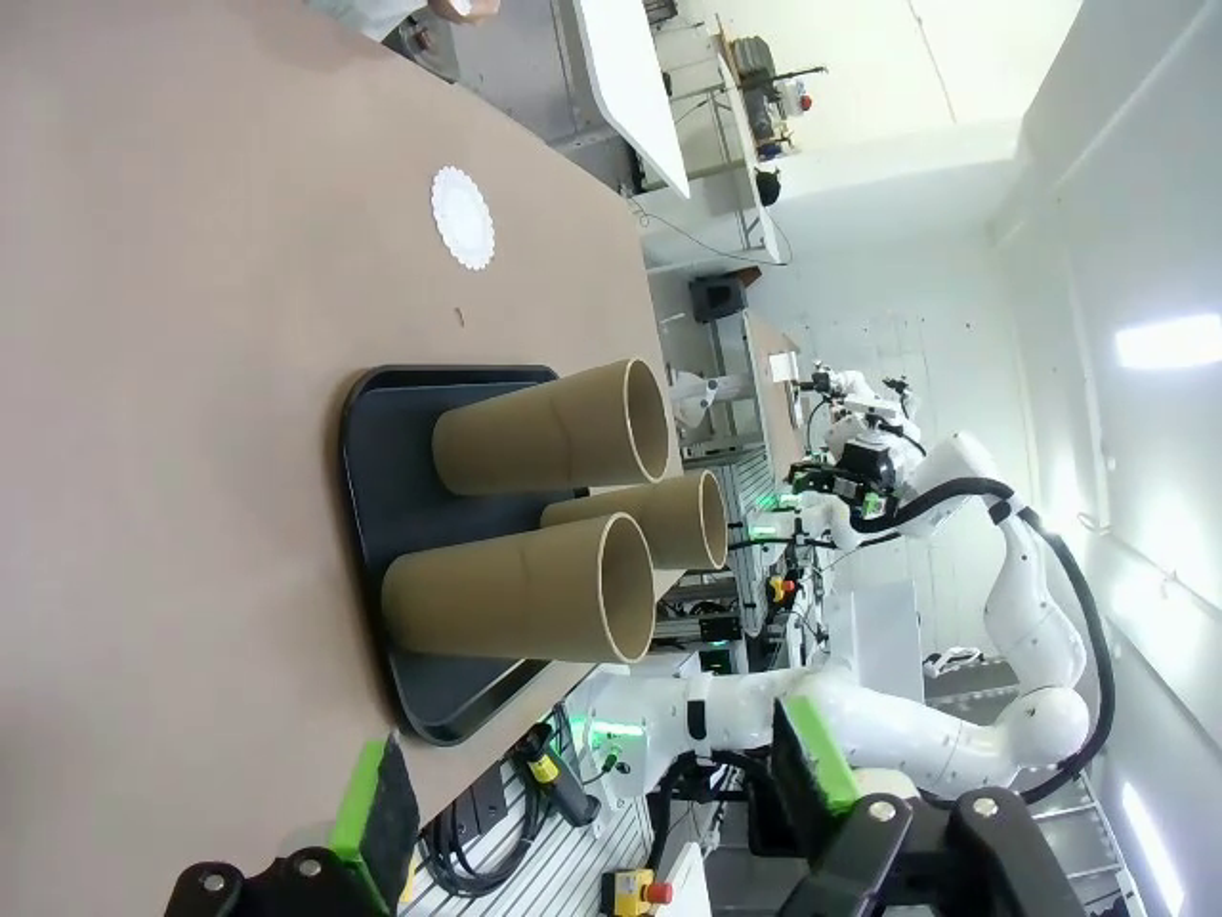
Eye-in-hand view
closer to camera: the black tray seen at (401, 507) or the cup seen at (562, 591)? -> cup
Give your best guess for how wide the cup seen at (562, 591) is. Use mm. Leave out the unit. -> 70
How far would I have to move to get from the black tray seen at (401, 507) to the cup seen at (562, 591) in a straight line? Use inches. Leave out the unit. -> 6.1
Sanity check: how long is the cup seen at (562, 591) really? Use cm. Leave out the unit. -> 16.9
